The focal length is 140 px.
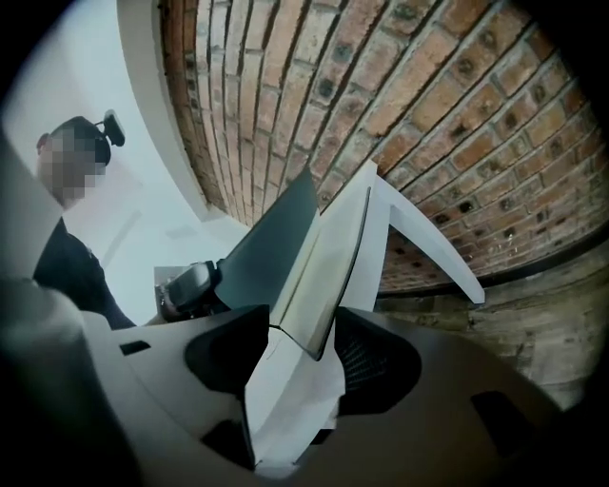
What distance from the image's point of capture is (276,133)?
1.054ft

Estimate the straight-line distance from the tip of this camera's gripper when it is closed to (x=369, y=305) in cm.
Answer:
11.1

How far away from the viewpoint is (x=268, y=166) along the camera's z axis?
0.43 meters

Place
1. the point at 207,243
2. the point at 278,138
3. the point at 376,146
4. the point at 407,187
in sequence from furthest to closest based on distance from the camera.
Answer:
the point at 207,243 > the point at 278,138 > the point at 407,187 > the point at 376,146

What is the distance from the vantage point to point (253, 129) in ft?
1.09

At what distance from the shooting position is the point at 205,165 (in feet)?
1.85

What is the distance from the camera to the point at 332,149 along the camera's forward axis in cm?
30.3

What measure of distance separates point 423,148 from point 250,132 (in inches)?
16.93

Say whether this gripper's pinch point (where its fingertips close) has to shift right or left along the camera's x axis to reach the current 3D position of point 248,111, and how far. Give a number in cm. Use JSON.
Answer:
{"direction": "left", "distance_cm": 13.5}

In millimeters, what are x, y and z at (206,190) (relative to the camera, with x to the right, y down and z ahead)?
(-612, -304, 788)

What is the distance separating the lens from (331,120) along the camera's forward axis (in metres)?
0.25

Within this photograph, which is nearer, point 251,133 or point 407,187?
point 407,187

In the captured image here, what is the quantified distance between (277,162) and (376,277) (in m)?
0.40

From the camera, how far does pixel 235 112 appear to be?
30.0cm

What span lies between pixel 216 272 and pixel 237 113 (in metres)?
0.43

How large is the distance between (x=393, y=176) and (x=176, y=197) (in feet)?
3.36

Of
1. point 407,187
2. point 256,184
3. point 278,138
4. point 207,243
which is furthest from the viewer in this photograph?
point 207,243

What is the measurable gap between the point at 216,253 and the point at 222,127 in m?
0.80

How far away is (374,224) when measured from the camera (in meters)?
0.22

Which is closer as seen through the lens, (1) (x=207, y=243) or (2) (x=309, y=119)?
(2) (x=309, y=119)

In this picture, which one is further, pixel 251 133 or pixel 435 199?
pixel 251 133

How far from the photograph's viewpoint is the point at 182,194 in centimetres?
60.2

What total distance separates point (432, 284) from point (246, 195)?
3.262 ft

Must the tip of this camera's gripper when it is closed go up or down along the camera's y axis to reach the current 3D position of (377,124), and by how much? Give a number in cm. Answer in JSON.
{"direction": "up", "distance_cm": 27.2}

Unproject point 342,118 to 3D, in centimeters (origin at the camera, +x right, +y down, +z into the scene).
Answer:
(7.7, -24.2, 23.4)

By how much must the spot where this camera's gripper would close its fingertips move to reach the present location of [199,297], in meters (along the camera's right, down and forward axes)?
(-0.099, 0.007, 0.015)

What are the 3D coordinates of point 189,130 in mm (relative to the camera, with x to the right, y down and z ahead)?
(-456, -433, 403)
